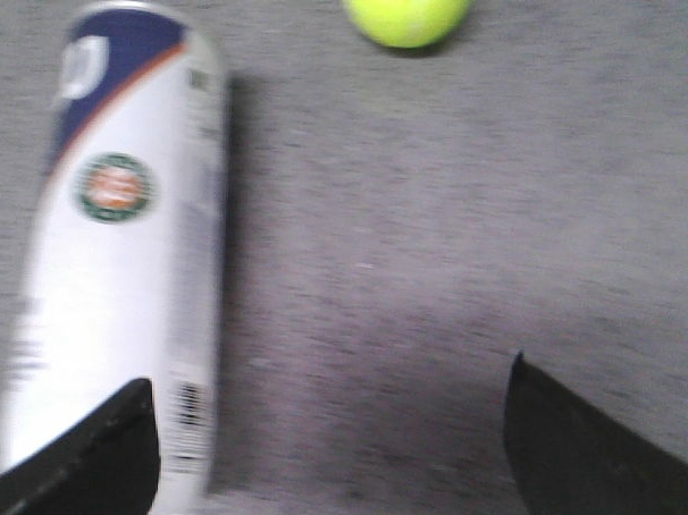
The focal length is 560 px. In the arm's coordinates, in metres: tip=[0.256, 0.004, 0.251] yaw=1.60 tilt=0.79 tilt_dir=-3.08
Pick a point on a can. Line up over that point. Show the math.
Can: pixel (122, 292)
Where the gripper would land: (347, 466)
Offset right in the picture: about -0.079 m
Offset up in the picture: about 0.056 m
Picture right, in the arm's axes = (cos(yaw), sin(yaw)) = (cos(1.60), sin(1.60)) = (-0.029, 1.000)
Picture up, in the arm's axes = (-sin(yaw), cos(yaw)) = (-1.000, -0.029)
Move = offset right * picture right + offset up * picture up = -0.079 * (-0.029, 1.000) + 0.056 * (-1.000, -0.029) = (-0.054, -0.081) m
Goal = tip + move = (0.256, 0.004) + (-0.054, -0.081) = (0.202, -0.077) m
Distance to move = sqrt((-0.054)^2 + (-0.081)^2) = 0.097 m
Already lined up (within 0.02 m)? 0.097 >= 0.02, so no
